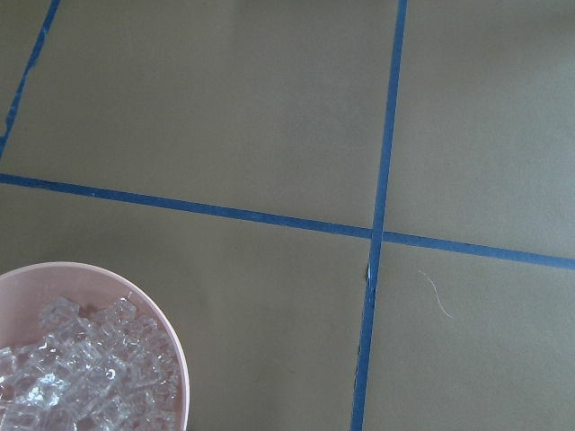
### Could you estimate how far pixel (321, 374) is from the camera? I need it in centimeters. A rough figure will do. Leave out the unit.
38

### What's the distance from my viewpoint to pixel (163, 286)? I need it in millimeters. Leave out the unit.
398

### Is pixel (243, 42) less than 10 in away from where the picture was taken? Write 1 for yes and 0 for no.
0

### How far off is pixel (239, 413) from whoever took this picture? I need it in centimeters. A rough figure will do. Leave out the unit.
37

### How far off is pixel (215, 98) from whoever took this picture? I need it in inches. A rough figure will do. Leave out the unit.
18

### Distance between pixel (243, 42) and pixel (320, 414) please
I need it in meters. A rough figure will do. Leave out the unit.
0.39

